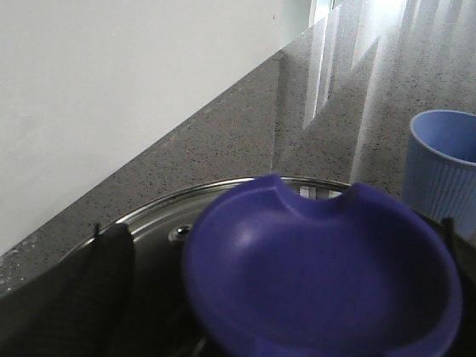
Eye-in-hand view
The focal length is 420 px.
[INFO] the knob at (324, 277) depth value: 94mm
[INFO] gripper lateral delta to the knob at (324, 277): Right by 11mm
